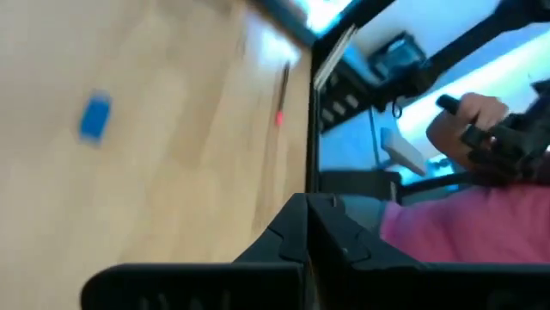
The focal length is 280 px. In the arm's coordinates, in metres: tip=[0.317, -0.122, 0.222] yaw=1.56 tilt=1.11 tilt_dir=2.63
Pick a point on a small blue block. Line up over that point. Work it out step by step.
Small blue block: at (98, 108)
Going straight down, the gripper lands at: (113, 277)
Offset right in the picture ≈ -0.064 m
Offset up in the picture ≈ 0.164 m
Picture right, in the arm's axes = (cos(yaw), sin(yaw)) = (cos(1.56), sin(1.56)) = (0.011, 1.000)
Picture up, in the arm's axes = (-sin(yaw), cos(yaw)) = (-1.000, 0.011)
Move = offset right · picture right + offset up · picture up = -0.064 · (0.011, 1.000) + 0.164 · (-1.000, 0.011) = (-0.165, -0.062) m
Goal = tip + move = (0.317, -0.122) + (-0.165, -0.062) = (0.152, -0.184) m
Distance to move = √((-0.165)² + (-0.062)²) = 0.176 m
Lined up before moving (within 0.02 m)? 0.176 ≥ 0.02, so no
